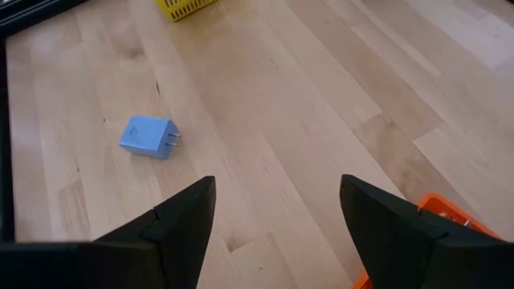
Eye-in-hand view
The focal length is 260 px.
The forward offset of the blue pronged block @ 150,132 from the gripper's fingertips along the approach axis is 21 centimeters.
To reach the blue pronged block @ 150,132, the hand has to go left.
